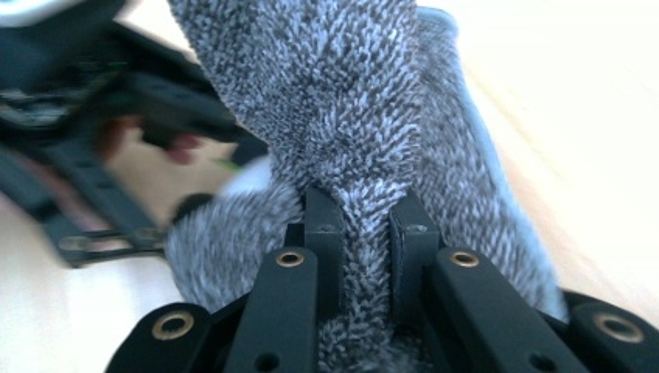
If I'm looking through this camera, how far away is the grey sock seen at column 350, row 100? 8.0 cm.
Estimate the camera's range to the surface at column 187, row 241. 9.8 cm.
Can you tell how far the surface at column 132, row 173 is from the camera? 23.6 cm.
